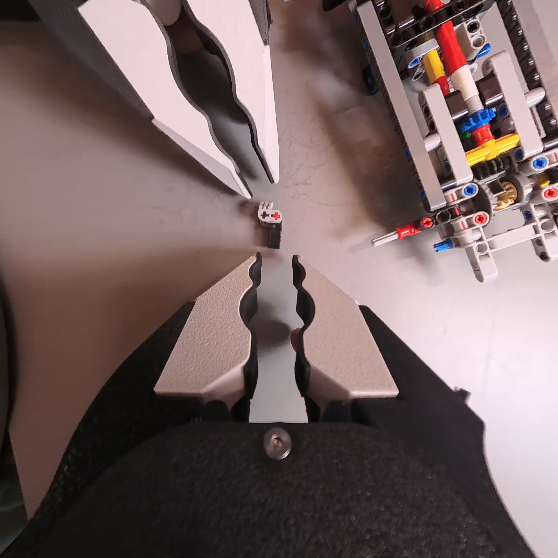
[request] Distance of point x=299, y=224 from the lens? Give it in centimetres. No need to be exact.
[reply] 17 centimetres.
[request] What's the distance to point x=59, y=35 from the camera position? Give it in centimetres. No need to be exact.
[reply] Maybe 10 centimetres.
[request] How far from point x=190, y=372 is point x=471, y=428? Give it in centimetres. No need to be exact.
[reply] Approximately 19 centimetres.
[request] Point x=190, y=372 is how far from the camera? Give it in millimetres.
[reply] Point x=190, y=372 sits about 68 millimetres away.
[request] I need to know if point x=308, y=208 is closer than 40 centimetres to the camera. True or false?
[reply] True.
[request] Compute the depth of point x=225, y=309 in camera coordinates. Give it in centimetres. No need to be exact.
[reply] About 9 centimetres.
